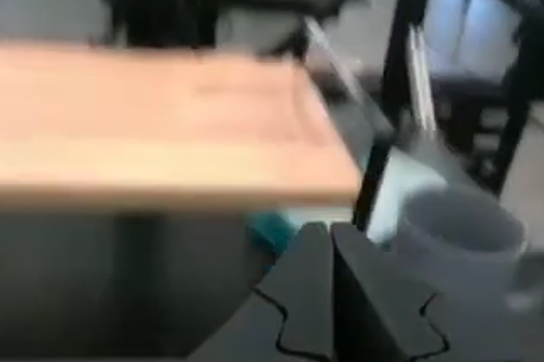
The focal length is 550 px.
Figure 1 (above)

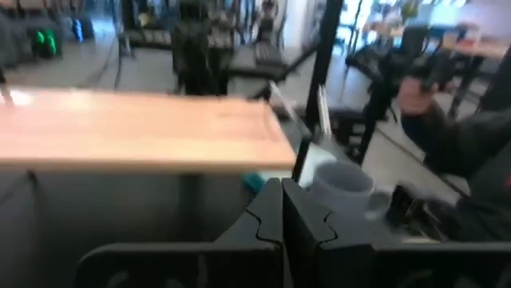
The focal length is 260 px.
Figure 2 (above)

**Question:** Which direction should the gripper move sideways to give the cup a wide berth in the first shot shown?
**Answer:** left

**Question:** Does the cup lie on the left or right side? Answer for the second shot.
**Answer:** right

